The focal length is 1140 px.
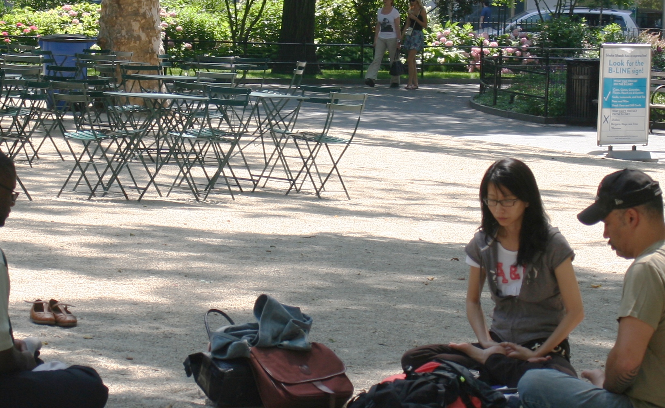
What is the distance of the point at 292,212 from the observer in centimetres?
1010

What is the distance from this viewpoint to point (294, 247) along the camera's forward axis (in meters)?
8.46

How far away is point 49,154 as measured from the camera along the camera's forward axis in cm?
1331

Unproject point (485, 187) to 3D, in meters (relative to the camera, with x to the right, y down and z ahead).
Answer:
(0.65, -0.07, 4.87)

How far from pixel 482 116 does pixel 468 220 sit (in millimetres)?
10271

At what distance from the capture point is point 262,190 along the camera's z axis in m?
11.3

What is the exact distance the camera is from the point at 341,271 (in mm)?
7699

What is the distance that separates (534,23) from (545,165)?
16.9 m

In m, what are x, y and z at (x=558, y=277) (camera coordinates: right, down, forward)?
(0.96, 0.31, 4.91)

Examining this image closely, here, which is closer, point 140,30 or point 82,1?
point 140,30

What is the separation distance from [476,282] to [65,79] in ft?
27.4

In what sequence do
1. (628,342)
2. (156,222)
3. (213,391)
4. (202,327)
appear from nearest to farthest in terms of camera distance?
(628,342) → (213,391) → (202,327) → (156,222)

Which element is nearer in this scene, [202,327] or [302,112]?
[202,327]

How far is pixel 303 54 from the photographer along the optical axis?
23.8 metres

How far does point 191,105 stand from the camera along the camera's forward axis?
36.3 feet

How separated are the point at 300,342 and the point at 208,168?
26.3ft

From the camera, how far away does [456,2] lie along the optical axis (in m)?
31.0

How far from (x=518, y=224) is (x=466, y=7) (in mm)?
26953

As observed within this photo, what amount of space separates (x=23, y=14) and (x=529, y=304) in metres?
21.4

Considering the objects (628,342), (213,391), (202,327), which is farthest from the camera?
(202,327)

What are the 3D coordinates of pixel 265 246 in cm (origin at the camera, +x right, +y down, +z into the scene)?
(-50, 31, 844)

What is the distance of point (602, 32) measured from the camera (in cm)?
2508

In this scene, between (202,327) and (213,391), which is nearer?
(213,391)
